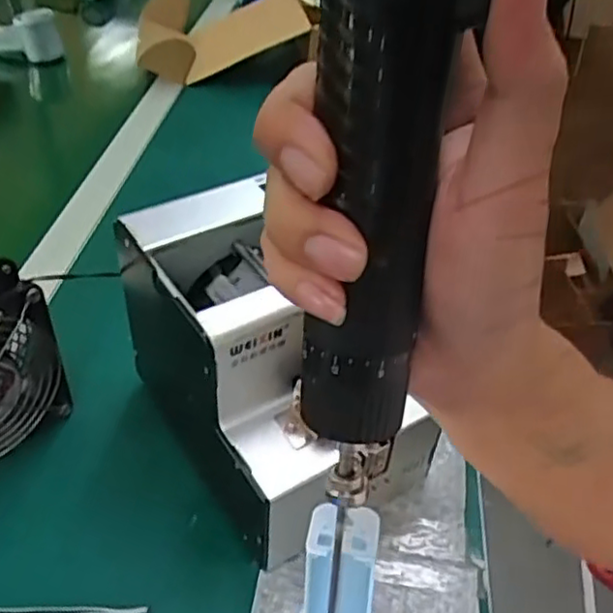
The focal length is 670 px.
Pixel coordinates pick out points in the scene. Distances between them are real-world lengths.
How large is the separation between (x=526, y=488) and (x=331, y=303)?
0.150m

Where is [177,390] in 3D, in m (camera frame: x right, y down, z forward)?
(-0.088, 0.058, 0.457)

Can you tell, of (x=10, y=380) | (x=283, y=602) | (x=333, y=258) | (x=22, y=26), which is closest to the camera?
(x=333, y=258)

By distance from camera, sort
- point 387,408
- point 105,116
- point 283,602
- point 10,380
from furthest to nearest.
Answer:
point 105,116
point 10,380
point 283,602
point 387,408

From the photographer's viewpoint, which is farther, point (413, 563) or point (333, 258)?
point (413, 563)

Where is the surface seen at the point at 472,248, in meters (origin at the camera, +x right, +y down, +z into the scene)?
(0.043, -0.015, 0.178)

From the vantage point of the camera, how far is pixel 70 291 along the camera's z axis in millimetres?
443

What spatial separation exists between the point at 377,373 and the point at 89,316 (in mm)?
312

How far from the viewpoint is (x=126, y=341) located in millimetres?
467

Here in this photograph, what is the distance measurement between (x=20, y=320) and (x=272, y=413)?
0.165 m

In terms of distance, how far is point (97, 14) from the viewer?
3.935 feet

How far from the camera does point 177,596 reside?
1.223ft

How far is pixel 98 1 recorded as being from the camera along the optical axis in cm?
118.0

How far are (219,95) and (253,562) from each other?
0.720 metres

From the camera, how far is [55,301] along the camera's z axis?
1.458 feet

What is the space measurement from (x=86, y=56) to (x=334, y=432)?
4.250 ft

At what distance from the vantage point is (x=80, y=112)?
56.80 inches

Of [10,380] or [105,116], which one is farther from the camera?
[105,116]

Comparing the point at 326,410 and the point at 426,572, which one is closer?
the point at 326,410

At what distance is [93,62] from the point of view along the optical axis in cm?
131.4

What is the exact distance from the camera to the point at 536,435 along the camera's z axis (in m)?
0.245

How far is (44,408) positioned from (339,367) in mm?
319

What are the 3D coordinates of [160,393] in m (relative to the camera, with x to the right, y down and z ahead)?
(-0.102, 0.061, 0.465)
